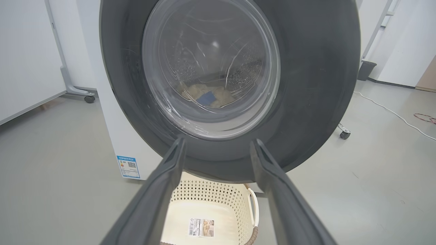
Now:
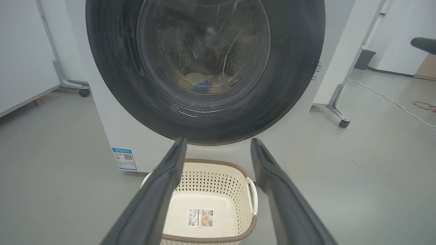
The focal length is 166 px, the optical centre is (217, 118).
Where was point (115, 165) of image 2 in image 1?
[118, 173]
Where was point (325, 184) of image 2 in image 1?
[325, 196]
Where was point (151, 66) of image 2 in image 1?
[158, 79]
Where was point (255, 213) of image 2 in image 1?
[256, 225]
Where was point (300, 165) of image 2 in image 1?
[301, 176]
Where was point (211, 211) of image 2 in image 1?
[212, 221]
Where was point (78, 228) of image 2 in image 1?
[80, 235]
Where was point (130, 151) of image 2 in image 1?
[134, 159]
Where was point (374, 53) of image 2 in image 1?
[375, 64]
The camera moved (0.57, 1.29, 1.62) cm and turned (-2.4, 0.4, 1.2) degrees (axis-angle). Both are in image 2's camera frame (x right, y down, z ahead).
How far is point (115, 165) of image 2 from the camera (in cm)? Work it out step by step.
In image 1: (118, 173)
Lens distortion: small
With the camera's turn undone = (118, 173) rotated by (2.4, -0.4, -1.2) degrees = (119, 168)
Shift in x = 119 − 115 = 4 px, too small to triangulate
Estimated depth ≈ 67.3 cm
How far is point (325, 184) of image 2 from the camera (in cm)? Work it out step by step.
In image 1: (325, 196)
Lens distortion: small
With the camera's turn undone = (325, 196) rotated by (2.4, -0.4, -1.2) degrees = (323, 185)
Shift in x = 323 − 325 = -2 px, too small to triangulate
Estimated depth ≈ 67.2 cm
